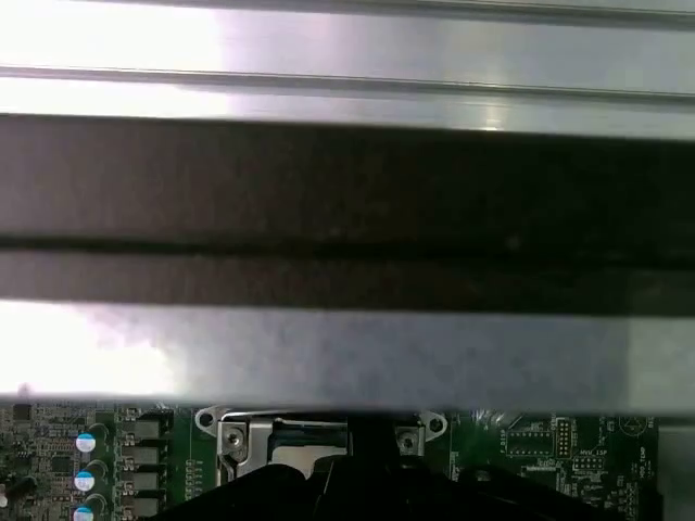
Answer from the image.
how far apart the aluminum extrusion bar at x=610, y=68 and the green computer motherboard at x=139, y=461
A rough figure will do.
around 274 mm
